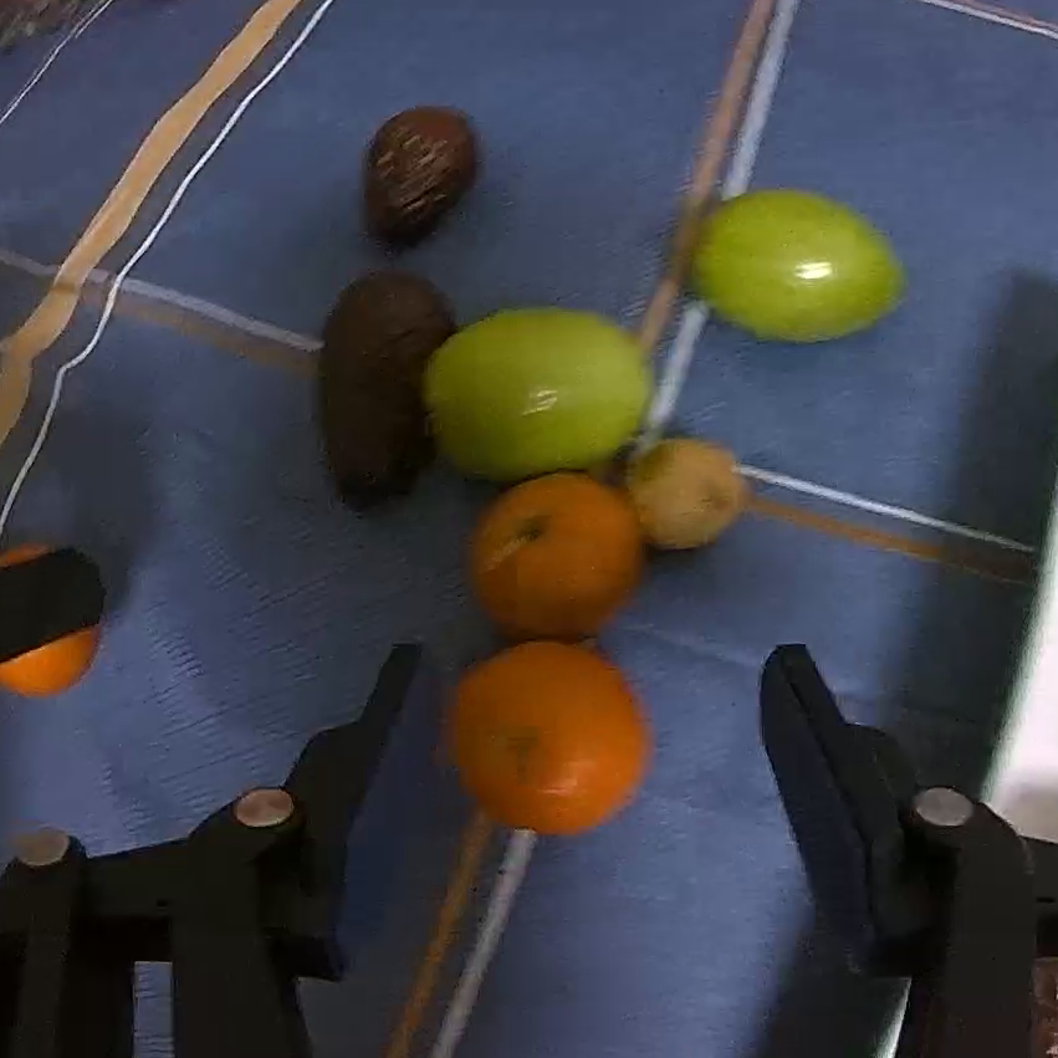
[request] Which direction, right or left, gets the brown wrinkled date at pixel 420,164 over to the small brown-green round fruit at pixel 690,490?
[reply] right
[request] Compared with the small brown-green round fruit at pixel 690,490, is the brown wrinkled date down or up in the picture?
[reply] up
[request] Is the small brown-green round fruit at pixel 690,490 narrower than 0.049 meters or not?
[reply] yes
